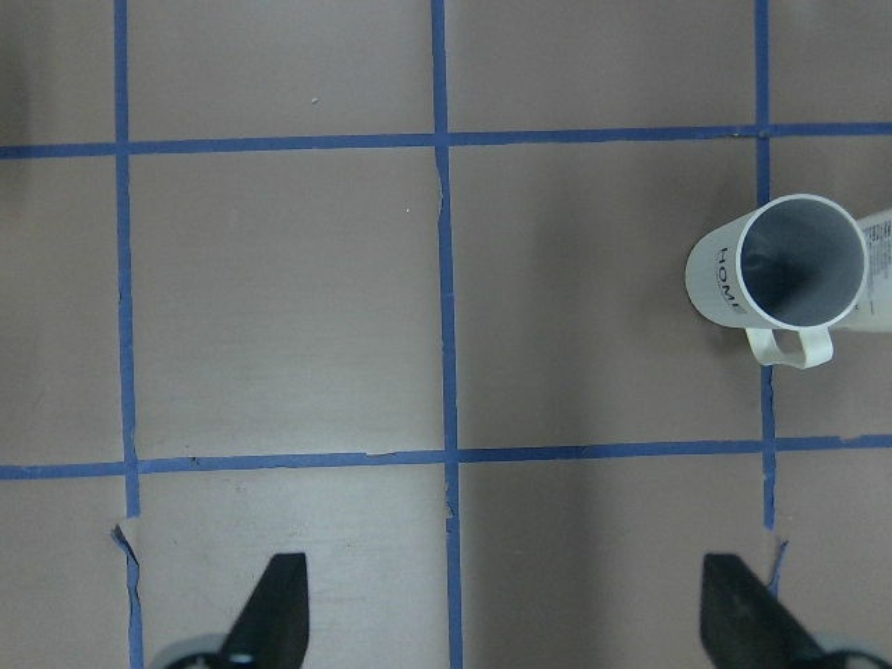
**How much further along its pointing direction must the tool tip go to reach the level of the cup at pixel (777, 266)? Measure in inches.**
Approximately 13.0 inches.

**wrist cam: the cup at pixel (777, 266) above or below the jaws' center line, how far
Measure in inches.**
It's 2.9 inches up.

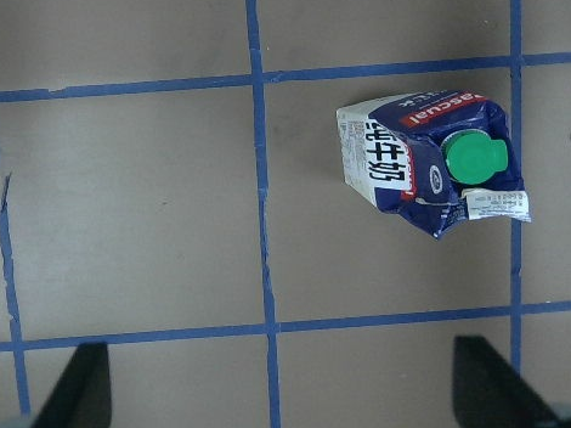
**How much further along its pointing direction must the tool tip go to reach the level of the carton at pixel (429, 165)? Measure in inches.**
Approximately 7.6 inches.

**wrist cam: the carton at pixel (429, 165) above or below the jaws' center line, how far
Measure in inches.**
It's 1.0 inches up.

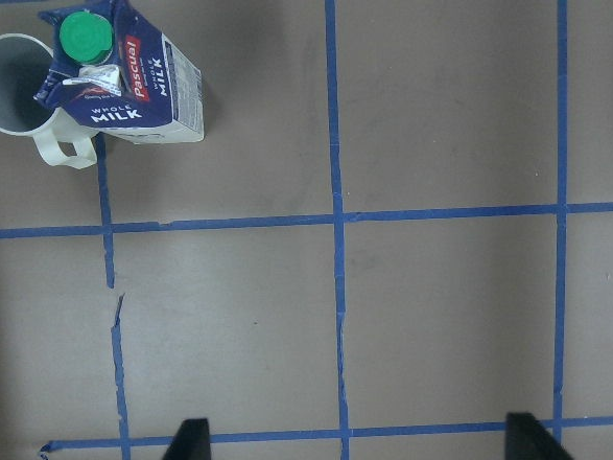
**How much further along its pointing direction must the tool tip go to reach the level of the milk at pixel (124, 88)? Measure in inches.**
Approximately 6.9 inches.

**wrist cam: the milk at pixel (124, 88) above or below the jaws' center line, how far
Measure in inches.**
It's 5.8 inches up.

